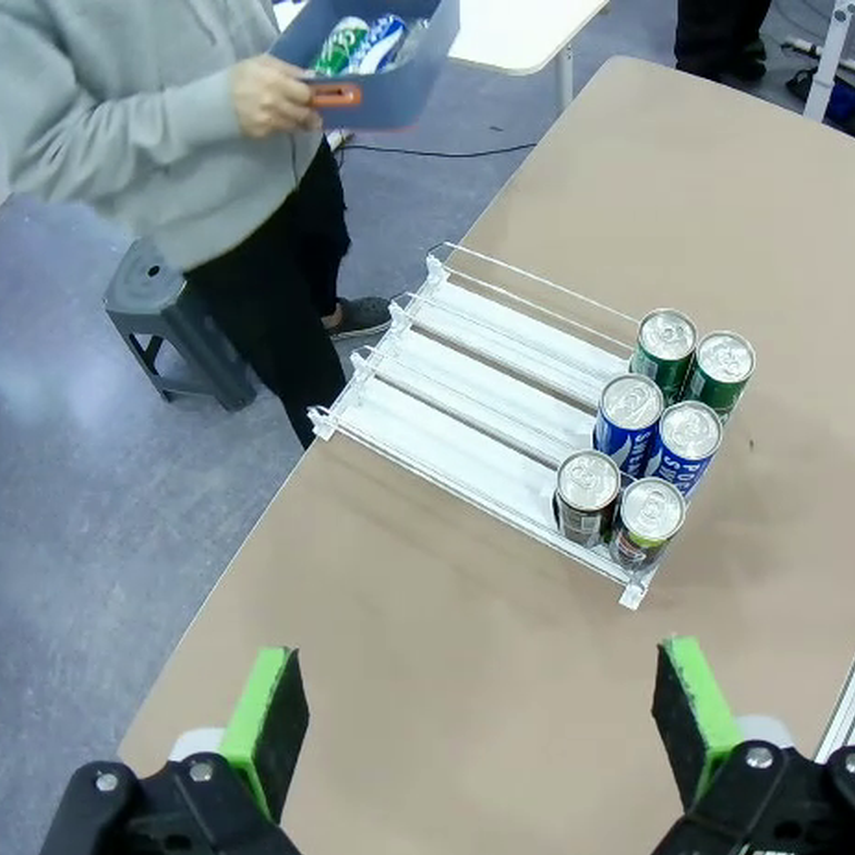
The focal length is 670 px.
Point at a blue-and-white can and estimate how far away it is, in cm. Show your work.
Location: (632, 397)
Endpoints: (599, 416), (656, 430)
Span in pixels = sqrt((656 - 599)^2 + (430 - 416)^2) = 59 px
True span ≈ 4.9 cm
Depth = focal length * true span / span in pixels = 670 * 4.9 / 59 = 55.6 cm
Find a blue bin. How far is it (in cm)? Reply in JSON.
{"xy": [386, 100], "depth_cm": 65.2}
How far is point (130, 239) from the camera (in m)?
2.095
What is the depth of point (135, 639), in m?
1.516
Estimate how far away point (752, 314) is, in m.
0.709
